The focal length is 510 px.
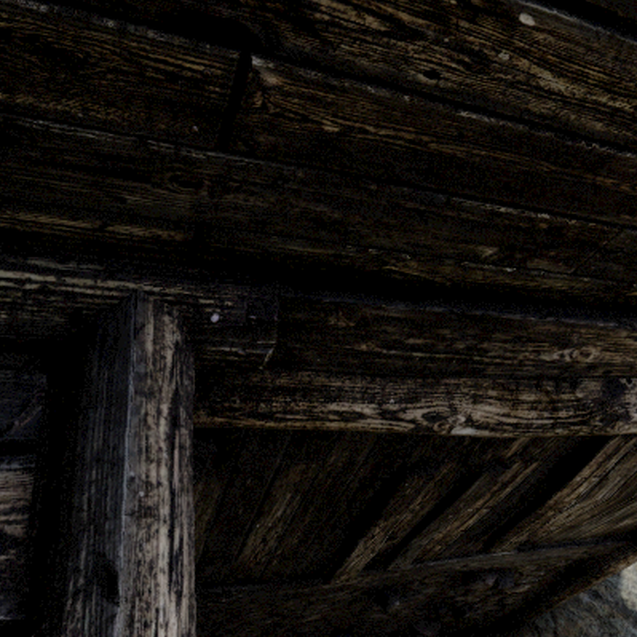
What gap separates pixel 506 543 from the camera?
4.18 m

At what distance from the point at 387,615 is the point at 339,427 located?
14.5 ft

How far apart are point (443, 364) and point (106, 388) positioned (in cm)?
142

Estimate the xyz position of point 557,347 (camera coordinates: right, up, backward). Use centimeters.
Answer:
(109, -11, -239)

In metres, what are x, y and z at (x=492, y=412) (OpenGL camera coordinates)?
(0.82, -0.42, -2.51)

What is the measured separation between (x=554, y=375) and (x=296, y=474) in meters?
1.43

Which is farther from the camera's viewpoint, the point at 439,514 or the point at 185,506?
the point at 439,514

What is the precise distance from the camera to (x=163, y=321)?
1640 mm

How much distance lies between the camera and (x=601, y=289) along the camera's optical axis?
7.30 feet

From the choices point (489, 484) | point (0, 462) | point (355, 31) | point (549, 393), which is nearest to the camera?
point (355, 31)

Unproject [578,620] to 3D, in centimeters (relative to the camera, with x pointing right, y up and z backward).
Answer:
(358, -405, -780)

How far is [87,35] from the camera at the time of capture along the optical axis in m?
0.99

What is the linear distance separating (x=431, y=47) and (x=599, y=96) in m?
0.53

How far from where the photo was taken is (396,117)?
1281mm

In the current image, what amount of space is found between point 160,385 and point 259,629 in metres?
4.50

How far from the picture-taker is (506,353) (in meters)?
2.35

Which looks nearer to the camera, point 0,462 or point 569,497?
point 0,462

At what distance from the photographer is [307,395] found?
87.4 inches

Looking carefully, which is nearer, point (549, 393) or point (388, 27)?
point (388, 27)

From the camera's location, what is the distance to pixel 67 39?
0.99m

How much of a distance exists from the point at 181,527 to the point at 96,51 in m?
1.18

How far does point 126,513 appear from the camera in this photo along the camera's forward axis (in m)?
1.34

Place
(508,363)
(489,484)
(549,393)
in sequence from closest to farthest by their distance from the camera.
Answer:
(508,363) → (549,393) → (489,484)
